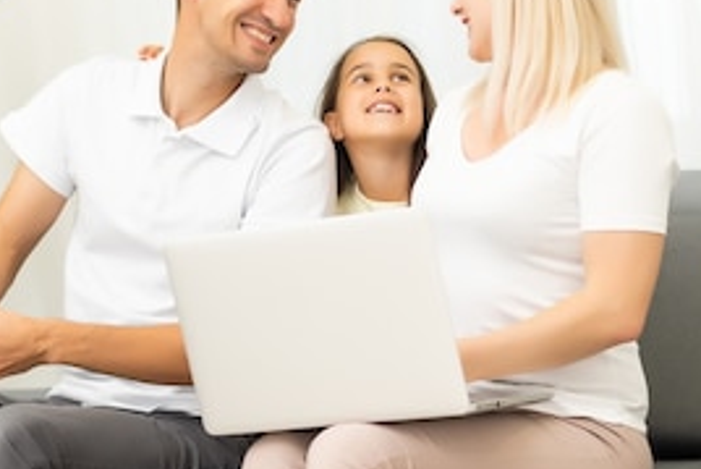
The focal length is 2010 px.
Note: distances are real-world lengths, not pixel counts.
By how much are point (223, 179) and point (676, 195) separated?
77 cm

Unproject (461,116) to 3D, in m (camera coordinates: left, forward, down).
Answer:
(-0.15, 2.68, -0.16)

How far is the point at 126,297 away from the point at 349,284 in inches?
28.0

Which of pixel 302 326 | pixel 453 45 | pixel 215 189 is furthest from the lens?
pixel 453 45

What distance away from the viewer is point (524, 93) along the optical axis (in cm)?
253

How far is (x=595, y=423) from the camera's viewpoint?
2.47 meters

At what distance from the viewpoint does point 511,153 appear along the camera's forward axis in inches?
99.2

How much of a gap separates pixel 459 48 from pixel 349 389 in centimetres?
160

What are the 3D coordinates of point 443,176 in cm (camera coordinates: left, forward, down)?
(-12, 259, -7)

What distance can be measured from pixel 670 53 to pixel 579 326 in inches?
51.2

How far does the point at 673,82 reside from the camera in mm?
3541

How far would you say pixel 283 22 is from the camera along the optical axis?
9.81ft

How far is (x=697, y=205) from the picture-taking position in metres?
3.17

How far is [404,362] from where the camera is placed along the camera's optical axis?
2.27 meters

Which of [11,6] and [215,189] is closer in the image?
[215,189]

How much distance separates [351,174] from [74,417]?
0.76m

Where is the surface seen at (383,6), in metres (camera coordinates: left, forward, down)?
(-0.06, 3.93, -0.45)

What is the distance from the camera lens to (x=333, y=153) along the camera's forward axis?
2962mm

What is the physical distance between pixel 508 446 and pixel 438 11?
1.66 metres

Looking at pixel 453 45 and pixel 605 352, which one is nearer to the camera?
pixel 605 352

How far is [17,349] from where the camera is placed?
260cm

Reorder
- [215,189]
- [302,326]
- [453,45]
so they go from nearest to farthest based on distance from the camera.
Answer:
[302,326] → [215,189] → [453,45]

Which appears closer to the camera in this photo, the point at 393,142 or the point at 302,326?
the point at 302,326
